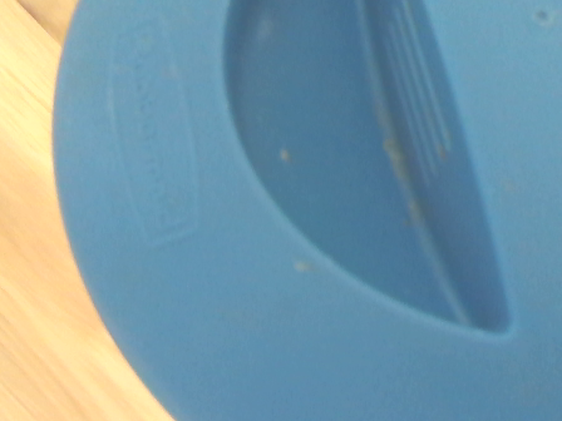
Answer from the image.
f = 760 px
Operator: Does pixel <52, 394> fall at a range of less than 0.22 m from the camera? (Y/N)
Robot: N
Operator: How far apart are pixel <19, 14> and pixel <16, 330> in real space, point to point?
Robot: 0.188 m
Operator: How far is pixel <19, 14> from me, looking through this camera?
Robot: 0.464 m
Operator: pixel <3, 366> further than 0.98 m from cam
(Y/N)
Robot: N
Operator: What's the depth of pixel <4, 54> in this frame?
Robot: 0.457 m
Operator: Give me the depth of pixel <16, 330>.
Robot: 0.421 m
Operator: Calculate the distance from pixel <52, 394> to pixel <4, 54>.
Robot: 0.200 m
